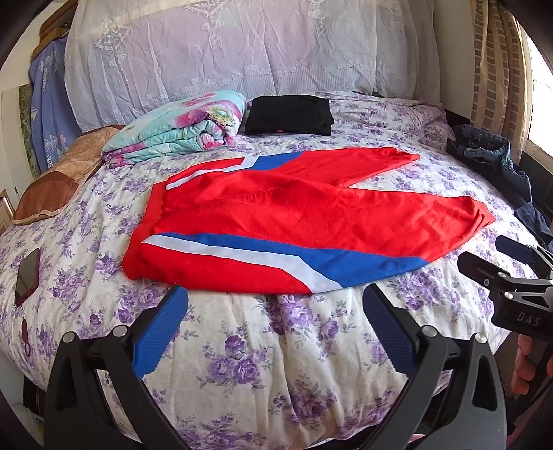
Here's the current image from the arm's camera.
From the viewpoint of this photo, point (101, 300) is 7 inches away.
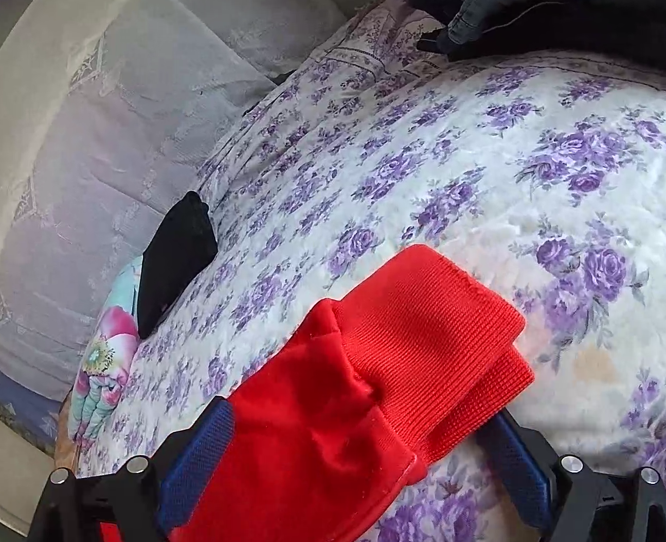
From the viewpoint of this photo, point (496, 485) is 3 inches away.
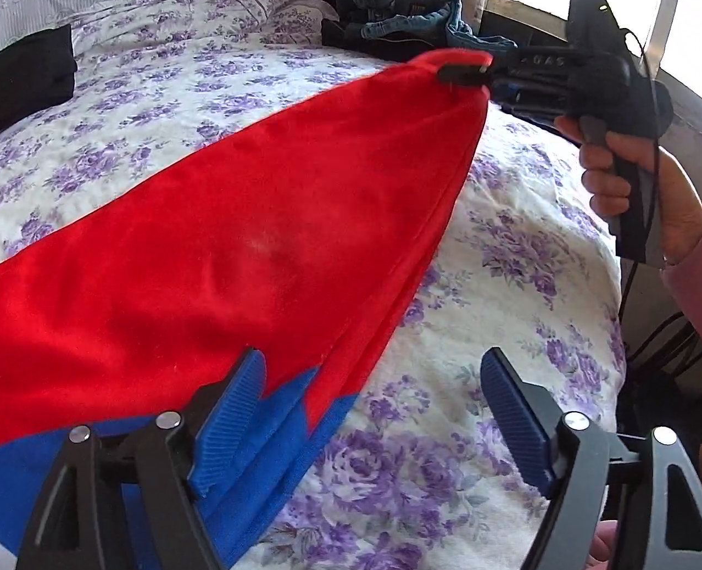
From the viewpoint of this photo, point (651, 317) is 27 inches away.
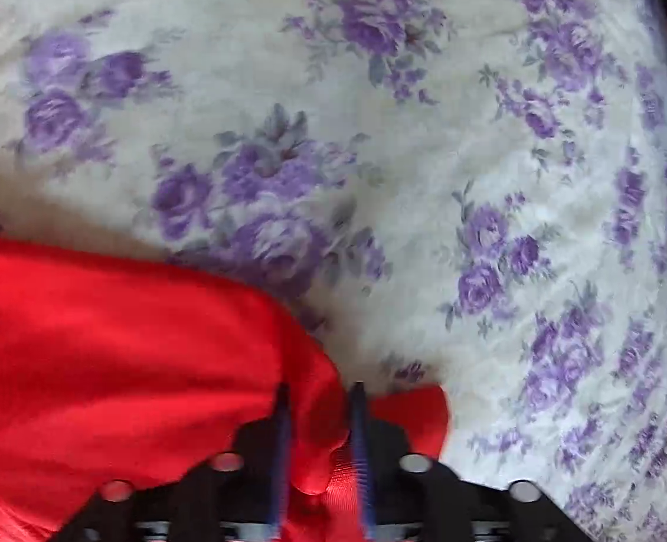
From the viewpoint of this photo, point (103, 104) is 4 inches away.
